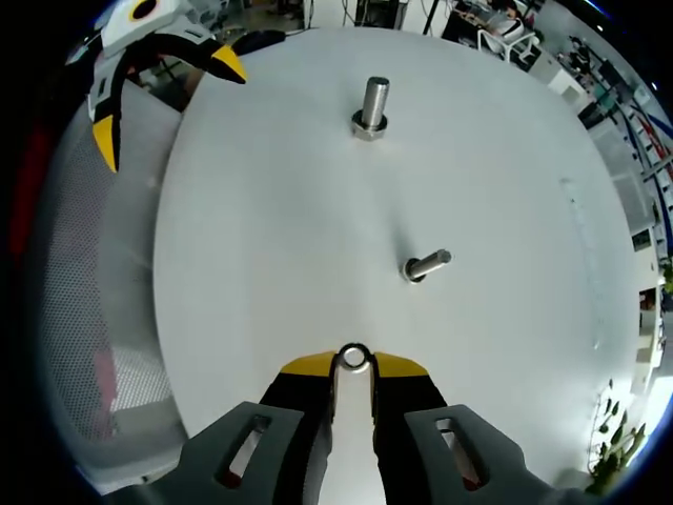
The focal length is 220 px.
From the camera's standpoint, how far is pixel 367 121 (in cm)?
18.1

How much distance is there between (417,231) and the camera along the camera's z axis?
18.1 cm

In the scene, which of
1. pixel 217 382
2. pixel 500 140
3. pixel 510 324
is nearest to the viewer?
pixel 217 382

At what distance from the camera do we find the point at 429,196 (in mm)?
190

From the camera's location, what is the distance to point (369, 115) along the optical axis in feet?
0.568

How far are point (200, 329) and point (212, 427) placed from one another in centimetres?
14.0

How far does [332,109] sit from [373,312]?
0.213m

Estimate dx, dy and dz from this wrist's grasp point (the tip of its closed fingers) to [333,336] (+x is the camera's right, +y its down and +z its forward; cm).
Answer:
(-1.2, -0.3, 3.4)

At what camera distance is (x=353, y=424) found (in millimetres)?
143

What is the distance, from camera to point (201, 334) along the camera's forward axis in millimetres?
152

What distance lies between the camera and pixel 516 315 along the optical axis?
0.169m

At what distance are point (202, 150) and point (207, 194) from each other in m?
0.065

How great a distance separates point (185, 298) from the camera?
0.158m

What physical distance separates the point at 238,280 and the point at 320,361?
0.363 ft

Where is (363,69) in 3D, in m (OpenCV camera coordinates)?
(0.026, -0.266, 0.235)

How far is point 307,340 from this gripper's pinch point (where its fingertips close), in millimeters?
45

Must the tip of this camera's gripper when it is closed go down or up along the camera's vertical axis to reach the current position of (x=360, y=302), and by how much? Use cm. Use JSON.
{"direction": "up", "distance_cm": 2.8}

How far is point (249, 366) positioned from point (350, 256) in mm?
120

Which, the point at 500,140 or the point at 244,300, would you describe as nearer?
the point at 244,300

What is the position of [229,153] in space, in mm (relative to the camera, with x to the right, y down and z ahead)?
(-120, -108, 192)

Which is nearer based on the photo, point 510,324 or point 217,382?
point 217,382

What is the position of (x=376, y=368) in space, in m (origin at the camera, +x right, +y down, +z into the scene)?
(0.014, 0.049, 0.089)

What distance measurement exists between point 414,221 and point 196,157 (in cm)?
23.9

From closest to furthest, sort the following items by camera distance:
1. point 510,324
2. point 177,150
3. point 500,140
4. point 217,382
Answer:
point 217,382 → point 510,324 → point 177,150 → point 500,140

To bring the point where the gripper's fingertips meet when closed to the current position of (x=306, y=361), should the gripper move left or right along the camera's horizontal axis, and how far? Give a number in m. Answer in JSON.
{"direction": "left", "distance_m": 0.021}

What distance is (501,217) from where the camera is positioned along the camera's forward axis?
0.192 m
